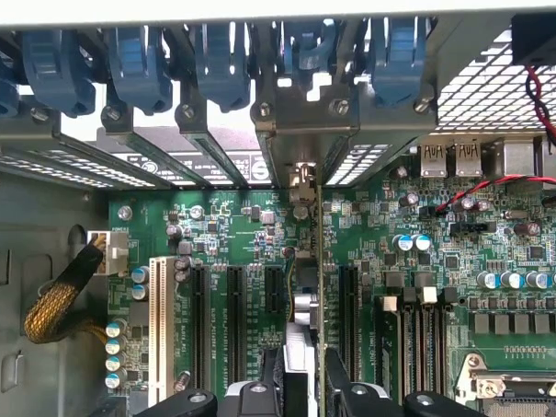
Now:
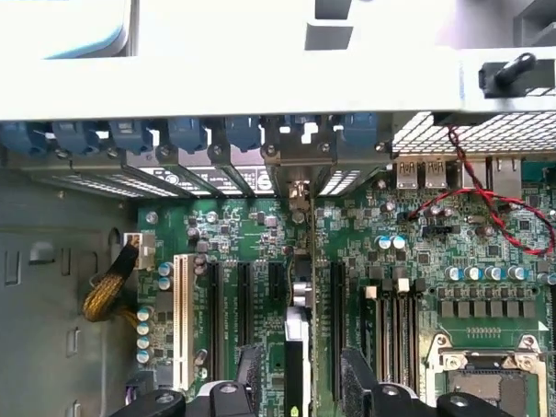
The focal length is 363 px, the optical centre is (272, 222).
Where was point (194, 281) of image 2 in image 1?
[175, 289]
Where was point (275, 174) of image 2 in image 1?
[269, 148]
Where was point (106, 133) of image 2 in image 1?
[28, 88]
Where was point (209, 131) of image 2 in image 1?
[175, 83]
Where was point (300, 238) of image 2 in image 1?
[303, 238]
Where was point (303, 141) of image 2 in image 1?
[310, 98]
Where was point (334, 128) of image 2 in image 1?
[356, 80]
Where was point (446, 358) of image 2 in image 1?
[480, 383]
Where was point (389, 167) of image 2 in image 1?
[413, 150]
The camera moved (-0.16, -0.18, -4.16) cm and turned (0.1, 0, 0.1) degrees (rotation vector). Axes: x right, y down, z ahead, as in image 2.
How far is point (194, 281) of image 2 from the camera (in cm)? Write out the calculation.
Match in image 1: (175, 289)
Lens distortion: small
Without the rotation = (175, 289) rotated by (-0.1, 0, -0.1) degrees = (175, 290)
Disparity in x = 175 - 194 = -19 px
Pixels from centre = 175 - 272 = -97 px
Depth = (focal length * move right - pixels from centre * move ahead) / disparity = (363 * (-0.16) - (-97) * (-4.16)) / (-19) = (-58.08 - 403.52) / (-19) = -461.6 / (-19) = 24.3 cm
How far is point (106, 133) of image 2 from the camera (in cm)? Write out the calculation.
Match in image 1: (28, 88)
Lens distortion: small
Without the rotation = (28, 88) rotated by (-0.1, 0, -0.1) degrees = (28, 89)
Disparity in x = 28 - 106 = -78 px
Pixels from centre = 28 - 272 = -244 px
Depth = (focal length * move right - pixels from centre * move ahead) / disparity = (363 * (-0.16) - (-244) * (-4.16)) / (-78) = (-58.08 - 1015.04) / (-78) = -1073.12 / (-78) = 13.8 cm
